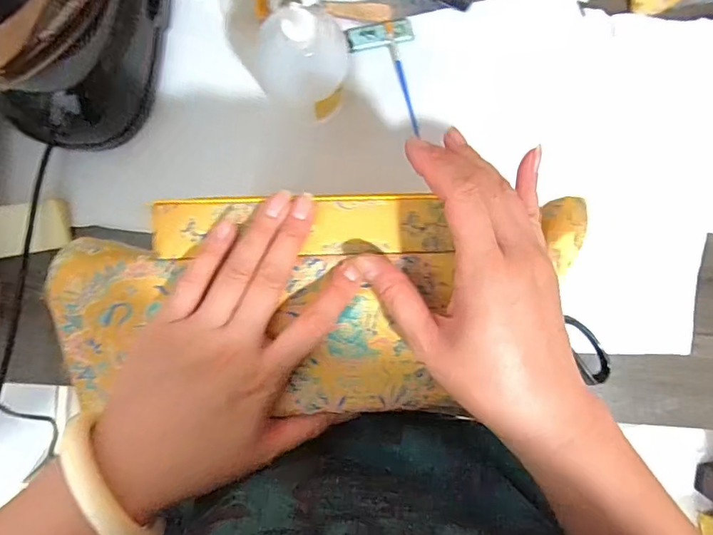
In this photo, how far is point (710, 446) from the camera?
132.7 cm

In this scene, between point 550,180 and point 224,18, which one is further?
point 550,180

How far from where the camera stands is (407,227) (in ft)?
0.940

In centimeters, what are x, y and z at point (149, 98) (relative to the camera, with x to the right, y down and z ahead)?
(-21.0, -17.2, 49.8)

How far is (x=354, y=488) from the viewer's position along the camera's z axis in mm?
257

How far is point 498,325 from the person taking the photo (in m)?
0.227

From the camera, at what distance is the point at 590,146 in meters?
0.608

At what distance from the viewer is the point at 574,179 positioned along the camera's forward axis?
63.8 centimetres

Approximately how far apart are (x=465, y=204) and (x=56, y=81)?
15.34 inches

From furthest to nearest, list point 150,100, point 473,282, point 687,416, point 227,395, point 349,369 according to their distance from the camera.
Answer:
point 687,416
point 150,100
point 349,369
point 227,395
point 473,282

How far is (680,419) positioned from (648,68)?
0.404 metres

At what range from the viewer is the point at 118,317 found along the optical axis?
0.929 feet

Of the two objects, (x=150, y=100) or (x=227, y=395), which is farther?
(x=150, y=100)

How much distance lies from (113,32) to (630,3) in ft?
1.723

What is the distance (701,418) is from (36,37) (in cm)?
76.9

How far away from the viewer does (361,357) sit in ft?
0.945

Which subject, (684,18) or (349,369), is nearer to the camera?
(349,369)

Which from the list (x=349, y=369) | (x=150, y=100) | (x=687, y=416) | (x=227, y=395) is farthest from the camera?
(x=687, y=416)

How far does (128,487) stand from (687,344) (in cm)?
59.0

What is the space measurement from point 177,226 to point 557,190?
517mm

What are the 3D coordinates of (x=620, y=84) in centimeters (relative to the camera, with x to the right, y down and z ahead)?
(30.4, -21.1, 56.4)

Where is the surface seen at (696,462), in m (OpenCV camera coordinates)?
(0.936, 0.537, 1.351)

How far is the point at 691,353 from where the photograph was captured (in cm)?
56.5
